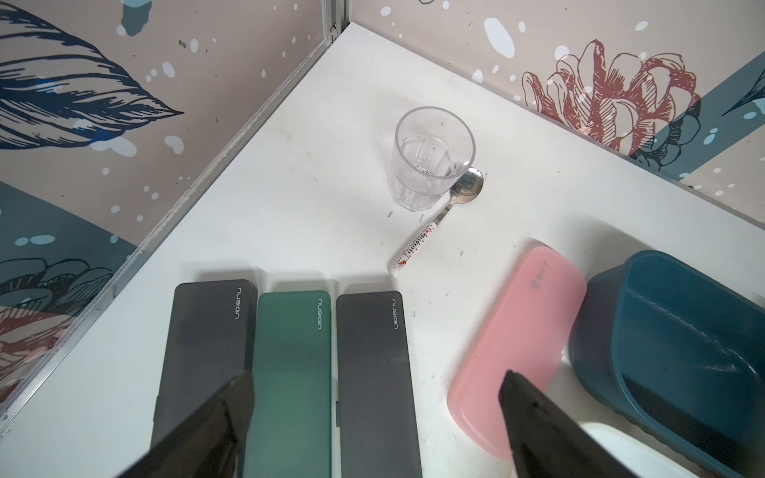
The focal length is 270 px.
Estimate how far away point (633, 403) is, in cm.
23.0
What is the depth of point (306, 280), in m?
0.296
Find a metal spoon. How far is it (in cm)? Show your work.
Pixel: (468, 185)
Opposite edges: (390, 273), (481, 173)
Apparent size = √((481 - 390)² + (273 - 173)²) = 135 px
Actual size ≈ 16.7 cm
Distance = focal length · actual size / apparent size = 270 · 16.7 / 135 = 33.4 cm
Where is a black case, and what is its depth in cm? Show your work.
Pixel: (378, 420)
Opposite edges: (339, 389), (411, 384)
Apparent size = √((411 - 339)² + (389 - 384)²) = 72 px
Actual size ≈ 6.7 cm
Distance = focal length · actual size / apparent size = 270 · 6.7 / 72 = 25.1 cm
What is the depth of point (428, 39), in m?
0.457
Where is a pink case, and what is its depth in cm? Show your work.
Pixel: (527, 327)
Opposite edges: (472, 438), (565, 259)
Apparent size = √((565 - 472)² + (438 - 259)²) = 202 px
Actual size ≈ 21.6 cm
Distance = focal length · actual size / apparent size = 270 · 21.6 / 202 = 28.9 cm
